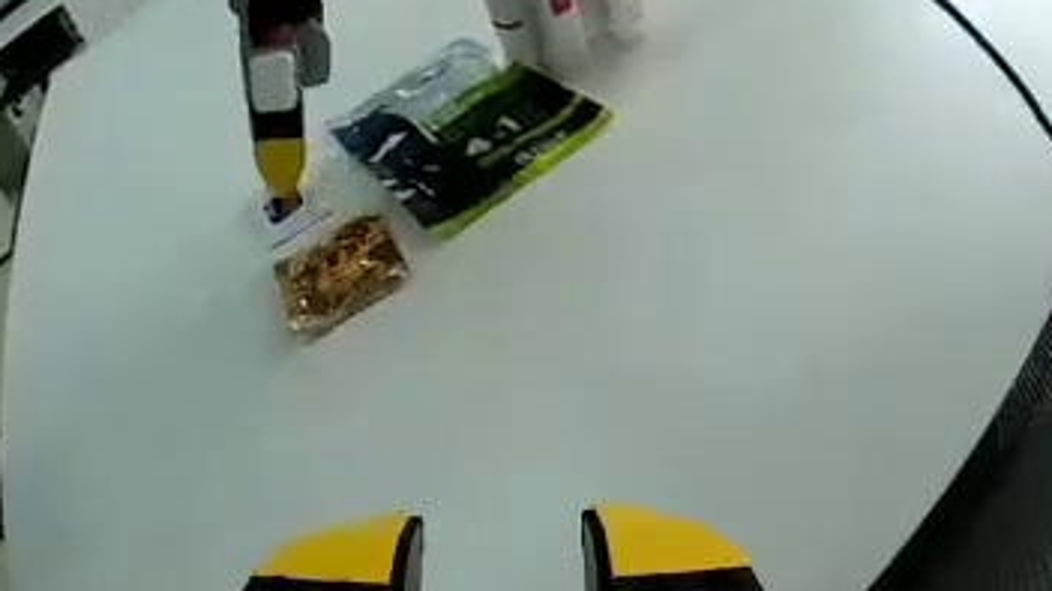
The real-world width of the small gold foil packet near column 355, row 268 is close to 6.3 cm.
